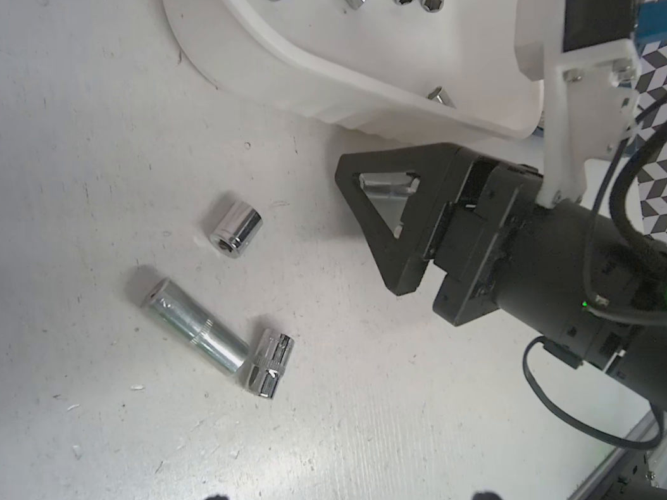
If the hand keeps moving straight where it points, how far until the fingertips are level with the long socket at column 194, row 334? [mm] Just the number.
95
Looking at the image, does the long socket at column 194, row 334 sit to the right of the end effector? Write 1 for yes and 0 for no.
0
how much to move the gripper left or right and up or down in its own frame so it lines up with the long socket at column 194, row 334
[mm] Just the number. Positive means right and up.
-58, -29
